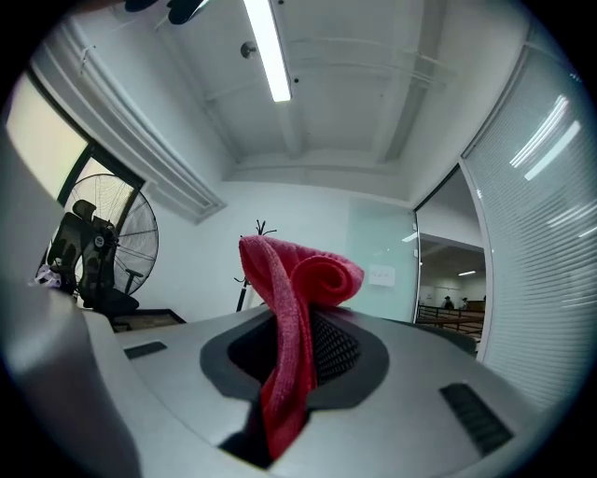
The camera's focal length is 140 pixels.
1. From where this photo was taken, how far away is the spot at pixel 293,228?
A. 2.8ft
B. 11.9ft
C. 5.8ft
C
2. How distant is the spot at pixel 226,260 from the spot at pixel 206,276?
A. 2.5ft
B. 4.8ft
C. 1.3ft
C
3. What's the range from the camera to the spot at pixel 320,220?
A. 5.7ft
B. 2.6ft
A
